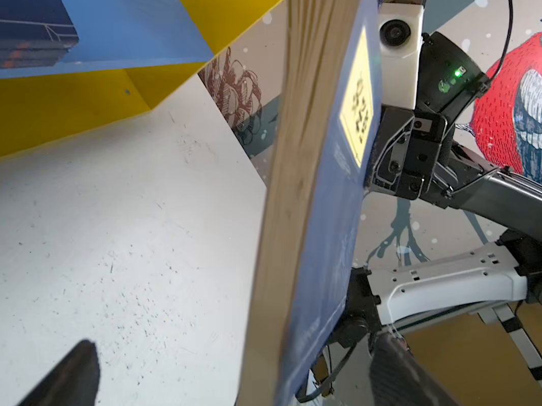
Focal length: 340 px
What is the direct line distance between the spot at (174,62) and the spot at (214,173), in inches?
~10.9 inches

What's the depth to the spot at (223,209), in inches?
~23.4 inches

How far away from the viewer does the spot at (432,78) sit, in inches?
~13.0 inches

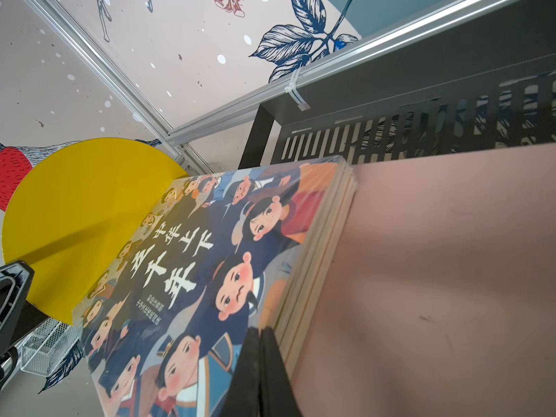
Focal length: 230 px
What is the direct line distance between the spot at (130,213) and the spot at (164,375), in inches?
~7.7 inches

What's the depth to the spot at (318,188), in inches?
~5.2 inches

How far away from the viewer does the spot at (212,358) sit, in inches?
~4.1 inches

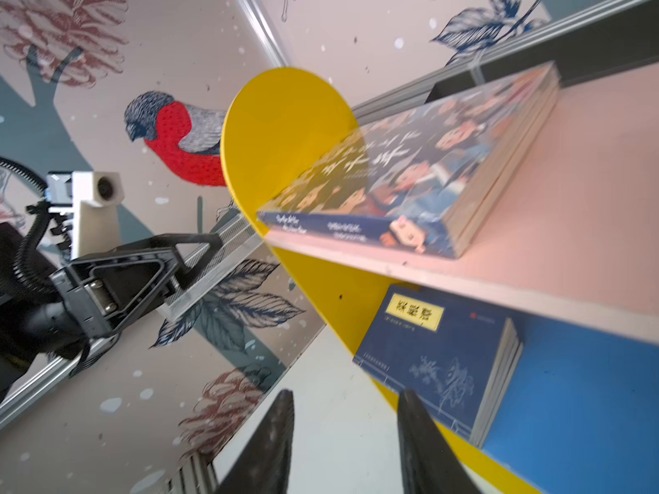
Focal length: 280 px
What is the direct line distance between the spot at (501,443) and the spot at (435,105), in inches?
~13.1 inches

What's the depth to the spot at (51,338), in inches?
~11.6 inches

How far away from the viewer does the spot at (501,443) sit, in inches?
~11.3 inches

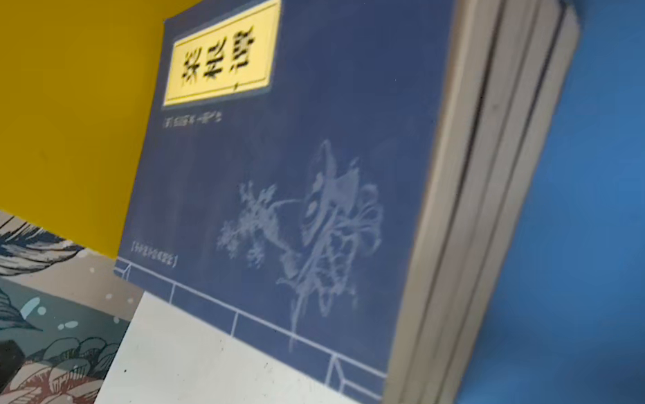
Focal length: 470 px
What is the direct line distance between the spot at (401,375) and the spot at (644,341), in inches?
~2.4 inches

What's the depth to the spot at (180,41), in inches?
~9.7 inches

How far away from the viewer does the spot at (644,341) sit, in inches?
~4.6 inches

